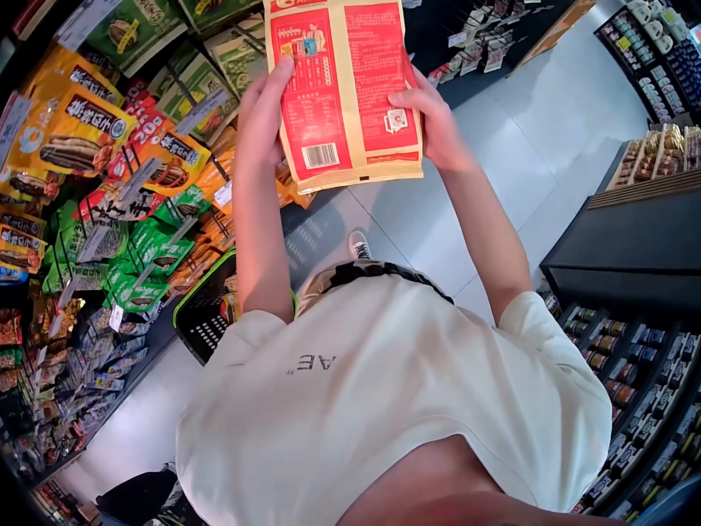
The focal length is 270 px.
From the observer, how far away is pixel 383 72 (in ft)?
0.69

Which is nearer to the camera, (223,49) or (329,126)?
(329,126)

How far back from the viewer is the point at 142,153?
0.40 metres

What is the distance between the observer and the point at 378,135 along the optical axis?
0.792 ft

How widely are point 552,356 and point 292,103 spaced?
36.2 centimetres

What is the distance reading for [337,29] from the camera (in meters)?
0.19

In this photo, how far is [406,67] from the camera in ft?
0.73

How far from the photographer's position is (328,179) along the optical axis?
11.28 inches

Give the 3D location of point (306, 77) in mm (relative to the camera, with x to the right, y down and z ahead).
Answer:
(-44, -177, 212)

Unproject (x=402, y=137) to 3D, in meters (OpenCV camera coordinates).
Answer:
(0.052, -0.125, 0.246)

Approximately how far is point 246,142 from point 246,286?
0.17 meters

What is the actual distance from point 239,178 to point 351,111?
0.440 ft

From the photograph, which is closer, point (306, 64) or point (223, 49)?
point (306, 64)

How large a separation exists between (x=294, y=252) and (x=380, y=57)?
1.21 m

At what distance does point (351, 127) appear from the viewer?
23.7 centimetres

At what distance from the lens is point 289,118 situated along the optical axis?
236 mm

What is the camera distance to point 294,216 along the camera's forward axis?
1299 mm

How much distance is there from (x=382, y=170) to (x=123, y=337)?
1607mm

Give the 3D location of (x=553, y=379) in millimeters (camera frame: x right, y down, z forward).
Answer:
(181, 109, 175)

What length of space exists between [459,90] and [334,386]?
1.62 metres
